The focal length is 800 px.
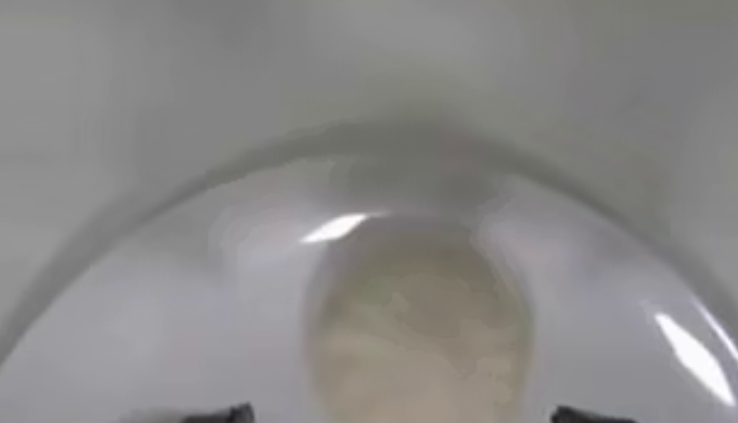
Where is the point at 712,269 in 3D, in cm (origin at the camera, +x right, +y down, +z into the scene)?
(14.3, 2.4, 33.4)

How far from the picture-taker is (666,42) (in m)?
0.354

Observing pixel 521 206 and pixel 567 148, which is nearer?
pixel 521 206

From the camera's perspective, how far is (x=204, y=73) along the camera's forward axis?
1.091ft

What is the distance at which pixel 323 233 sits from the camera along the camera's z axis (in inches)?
12.06

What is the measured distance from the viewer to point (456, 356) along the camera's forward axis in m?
0.309

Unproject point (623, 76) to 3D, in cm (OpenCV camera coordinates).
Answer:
(11.0, -5.8, 34.8)

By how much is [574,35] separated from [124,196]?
0.202 m

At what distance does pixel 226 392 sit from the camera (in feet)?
0.980

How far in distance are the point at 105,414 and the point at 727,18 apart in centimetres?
30.9

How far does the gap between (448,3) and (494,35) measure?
24mm

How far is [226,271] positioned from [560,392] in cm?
13.7

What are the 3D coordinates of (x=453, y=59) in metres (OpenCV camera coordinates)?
(0.036, -0.064, 0.343)

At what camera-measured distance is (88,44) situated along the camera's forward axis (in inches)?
13.03

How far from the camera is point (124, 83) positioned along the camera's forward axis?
1.078ft

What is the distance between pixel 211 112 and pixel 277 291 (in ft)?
0.264

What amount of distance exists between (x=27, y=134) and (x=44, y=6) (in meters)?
0.055

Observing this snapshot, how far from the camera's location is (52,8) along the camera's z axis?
0.333 metres

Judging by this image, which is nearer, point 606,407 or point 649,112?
point 606,407

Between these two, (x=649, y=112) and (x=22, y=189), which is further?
(x=649, y=112)

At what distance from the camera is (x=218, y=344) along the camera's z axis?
0.982ft
